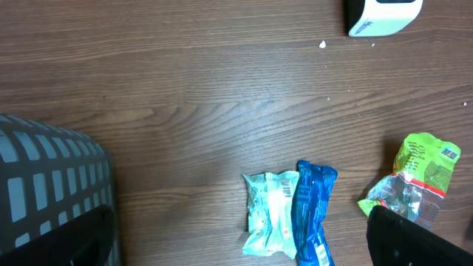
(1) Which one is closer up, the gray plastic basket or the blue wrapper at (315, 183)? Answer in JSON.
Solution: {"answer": "gray plastic basket"}
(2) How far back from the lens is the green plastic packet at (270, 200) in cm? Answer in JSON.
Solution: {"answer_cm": 34.0}
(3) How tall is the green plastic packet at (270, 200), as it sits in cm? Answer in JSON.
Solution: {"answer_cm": 4.5}
